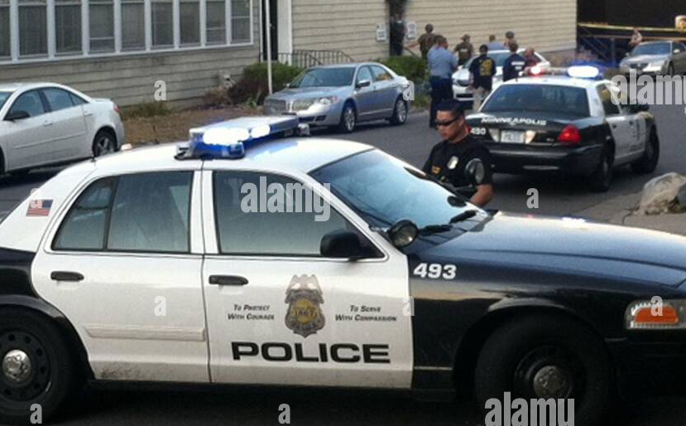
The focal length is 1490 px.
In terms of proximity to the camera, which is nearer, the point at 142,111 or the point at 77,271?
the point at 77,271

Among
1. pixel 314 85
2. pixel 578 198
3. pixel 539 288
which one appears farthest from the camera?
pixel 314 85

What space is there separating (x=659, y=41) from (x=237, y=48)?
50.7ft

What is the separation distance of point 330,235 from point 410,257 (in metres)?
0.40

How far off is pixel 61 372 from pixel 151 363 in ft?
1.65

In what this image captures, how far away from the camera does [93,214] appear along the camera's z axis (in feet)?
25.7

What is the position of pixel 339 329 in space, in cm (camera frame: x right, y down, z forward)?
(-2, 57, 727)

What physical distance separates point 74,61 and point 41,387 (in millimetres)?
24042

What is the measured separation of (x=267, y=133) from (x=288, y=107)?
20028 mm

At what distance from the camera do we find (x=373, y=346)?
7247 millimetres

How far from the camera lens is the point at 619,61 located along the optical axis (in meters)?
54.1

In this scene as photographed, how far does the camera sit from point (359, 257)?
7.27 m

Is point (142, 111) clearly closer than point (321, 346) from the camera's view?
No

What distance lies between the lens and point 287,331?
7.34 metres

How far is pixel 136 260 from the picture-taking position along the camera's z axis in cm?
762

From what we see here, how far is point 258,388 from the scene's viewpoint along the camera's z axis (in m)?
7.48

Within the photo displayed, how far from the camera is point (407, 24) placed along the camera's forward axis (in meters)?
45.3

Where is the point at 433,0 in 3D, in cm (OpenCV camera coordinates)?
(283, -668, 4704)

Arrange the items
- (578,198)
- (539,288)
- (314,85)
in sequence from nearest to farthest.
(539,288)
(578,198)
(314,85)

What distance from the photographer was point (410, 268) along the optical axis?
23.8ft

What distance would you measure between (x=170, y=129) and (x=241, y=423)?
21240 mm

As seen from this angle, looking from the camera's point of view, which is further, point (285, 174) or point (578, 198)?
point (578, 198)

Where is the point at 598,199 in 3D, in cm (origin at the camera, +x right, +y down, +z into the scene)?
(306, -16, 1795)
